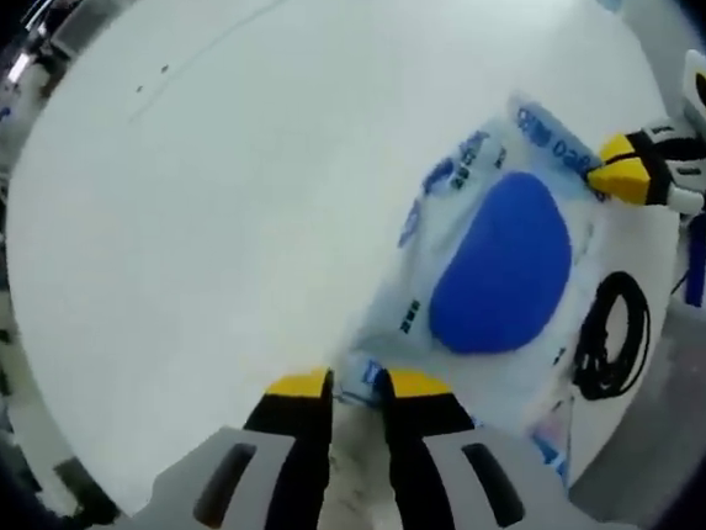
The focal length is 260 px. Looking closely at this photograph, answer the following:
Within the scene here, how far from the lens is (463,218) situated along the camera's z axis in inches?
4.98

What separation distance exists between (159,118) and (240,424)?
236mm

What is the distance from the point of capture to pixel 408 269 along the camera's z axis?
0.126m

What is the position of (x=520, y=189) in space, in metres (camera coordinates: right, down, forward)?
(0.097, -0.043, 0.124)

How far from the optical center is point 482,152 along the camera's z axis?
0.425 feet

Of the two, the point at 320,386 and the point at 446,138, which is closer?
the point at 320,386

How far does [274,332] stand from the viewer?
0.436 feet

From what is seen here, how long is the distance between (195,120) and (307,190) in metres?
0.111

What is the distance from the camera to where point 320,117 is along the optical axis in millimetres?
142

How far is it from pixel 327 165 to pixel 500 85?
15.4 centimetres

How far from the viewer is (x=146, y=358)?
5.20 inches

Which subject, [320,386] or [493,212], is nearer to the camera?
[320,386]

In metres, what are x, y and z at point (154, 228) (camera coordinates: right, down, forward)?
(-0.134, -0.024, 0.138)

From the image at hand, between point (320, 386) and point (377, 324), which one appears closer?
point (320, 386)

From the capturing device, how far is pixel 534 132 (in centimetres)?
12.4

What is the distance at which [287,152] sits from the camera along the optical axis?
0.460 ft

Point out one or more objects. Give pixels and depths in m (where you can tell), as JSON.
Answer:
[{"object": "coiled black cable", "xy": [612, 335]}, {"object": "clear plastic bag", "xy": [493, 216]}, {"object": "white table", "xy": [197, 216], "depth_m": 0.138}]

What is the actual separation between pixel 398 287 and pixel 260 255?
75 mm
